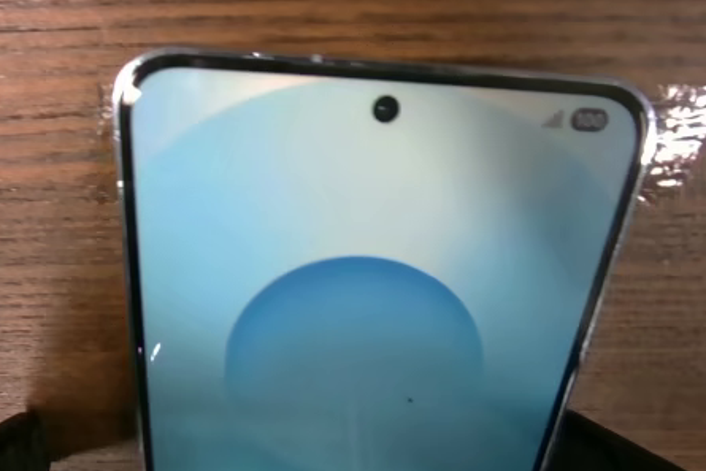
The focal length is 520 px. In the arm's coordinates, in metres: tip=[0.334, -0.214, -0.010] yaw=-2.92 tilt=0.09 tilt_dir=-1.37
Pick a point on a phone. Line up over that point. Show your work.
Phone: at (379, 203)
Where the gripper would land: (295, 440)
Offset right in the image ≈ 0.013 m
Offset up in the image ≈ 0.046 m
Image right, in the arm's axes = (cos(yaw), sin(yaw)) = (cos(-2.92), sin(-2.92)) = (-0.976, -0.220)
Image up, in the arm's axes = (-sin(yaw), cos(yaw)) = (0.220, -0.976)
Move = offset right · image right + offset up · image up = 0.013 · (-0.976, -0.220) + 0.046 · (0.220, -0.976) = (-0.003, -0.048) m
Goal = tip + move = (0.334, -0.214) + (-0.003, -0.048) = (0.331, -0.262) m
Distance to move = √((-0.003)² + (-0.048)²) = 0.048 m
Lined up already (within 0.02 m)? 0.048 ≥ 0.02, so no
